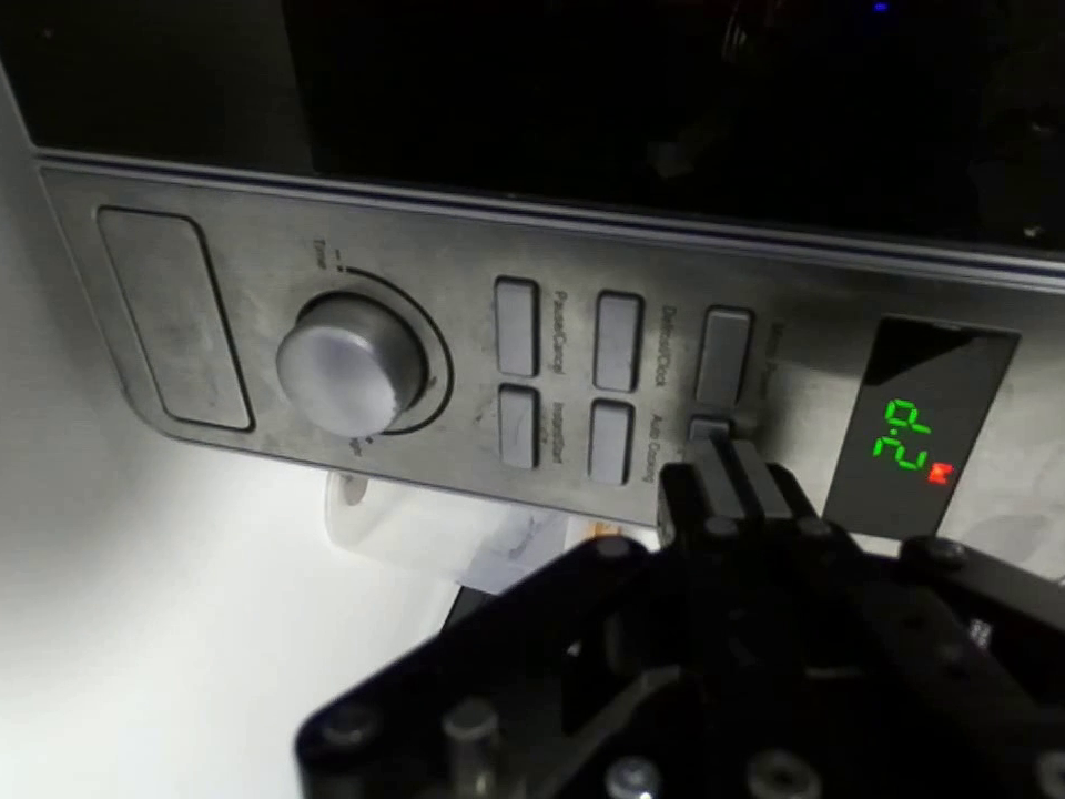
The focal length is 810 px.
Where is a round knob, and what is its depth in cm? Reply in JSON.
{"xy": [353, 365], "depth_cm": 17.4}
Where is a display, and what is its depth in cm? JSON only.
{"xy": [919, 433], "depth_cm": 15.9}
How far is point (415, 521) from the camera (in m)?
0.423
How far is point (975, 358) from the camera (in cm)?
14.8
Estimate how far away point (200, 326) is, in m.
0.192
